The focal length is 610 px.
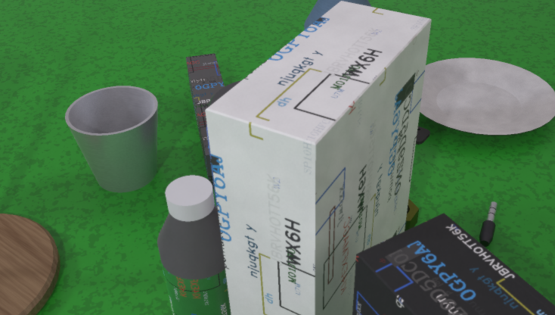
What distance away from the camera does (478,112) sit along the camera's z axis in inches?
26.85

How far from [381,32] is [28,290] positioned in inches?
13.25

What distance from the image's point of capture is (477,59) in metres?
0.751

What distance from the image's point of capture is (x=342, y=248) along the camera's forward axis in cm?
37.0

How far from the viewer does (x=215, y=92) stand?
0.660 meters

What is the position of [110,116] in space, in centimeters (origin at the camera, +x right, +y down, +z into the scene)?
(-16.9, -4.2, 61.9)

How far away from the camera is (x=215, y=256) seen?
0.395m

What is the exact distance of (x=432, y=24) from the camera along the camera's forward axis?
2.860 ft

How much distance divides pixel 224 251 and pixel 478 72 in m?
0.484

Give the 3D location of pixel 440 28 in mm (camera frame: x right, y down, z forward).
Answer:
(229, -181, 861)

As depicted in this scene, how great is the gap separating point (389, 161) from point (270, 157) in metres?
0.123

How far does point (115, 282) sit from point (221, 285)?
137 millimetres

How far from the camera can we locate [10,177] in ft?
2.048

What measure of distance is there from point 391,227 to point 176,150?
0.279 meters

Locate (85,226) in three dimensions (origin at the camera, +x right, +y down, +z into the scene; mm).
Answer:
(-177, 63, 562)

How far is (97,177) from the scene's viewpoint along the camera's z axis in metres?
0.594

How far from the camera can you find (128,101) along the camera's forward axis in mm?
614
